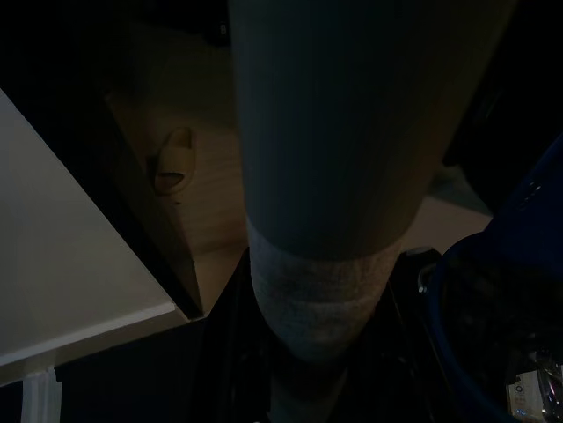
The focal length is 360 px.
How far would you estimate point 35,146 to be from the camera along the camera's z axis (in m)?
0.324

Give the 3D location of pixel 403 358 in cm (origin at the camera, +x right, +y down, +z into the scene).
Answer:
(2.0, 2.5, 6.1)

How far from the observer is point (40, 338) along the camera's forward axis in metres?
0.598

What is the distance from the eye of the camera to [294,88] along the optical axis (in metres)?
0.066

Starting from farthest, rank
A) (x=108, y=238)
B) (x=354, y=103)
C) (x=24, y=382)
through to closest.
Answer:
1. (x=24, y=382)
2. (x=108, y=238)
3. (x=354, y=103)

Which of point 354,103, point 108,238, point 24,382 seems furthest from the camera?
point 24,382

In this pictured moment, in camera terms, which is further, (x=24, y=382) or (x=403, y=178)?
(x=24, y=382)

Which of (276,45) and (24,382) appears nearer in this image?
(276,45)

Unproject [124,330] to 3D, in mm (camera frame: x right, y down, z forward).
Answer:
(-308, 231, 687)

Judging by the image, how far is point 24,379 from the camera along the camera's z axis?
67.7 centimetres

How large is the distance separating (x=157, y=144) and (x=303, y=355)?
94.4 centimetres

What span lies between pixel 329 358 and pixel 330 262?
0.024 m

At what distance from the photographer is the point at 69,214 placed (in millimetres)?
405

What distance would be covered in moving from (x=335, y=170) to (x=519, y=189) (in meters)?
0.511

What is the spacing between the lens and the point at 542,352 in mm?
457

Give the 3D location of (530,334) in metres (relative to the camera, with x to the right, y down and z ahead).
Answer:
(0.326, 0.164, 0.472)

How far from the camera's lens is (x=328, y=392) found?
7.6cm

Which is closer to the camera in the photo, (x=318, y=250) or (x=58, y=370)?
(x=318, y=250)

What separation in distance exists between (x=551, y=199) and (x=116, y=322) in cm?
71.7

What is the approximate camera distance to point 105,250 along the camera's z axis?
489mm

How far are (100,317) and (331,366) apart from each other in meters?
0.667

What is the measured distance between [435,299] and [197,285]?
48.2 cm

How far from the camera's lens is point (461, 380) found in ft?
1.436
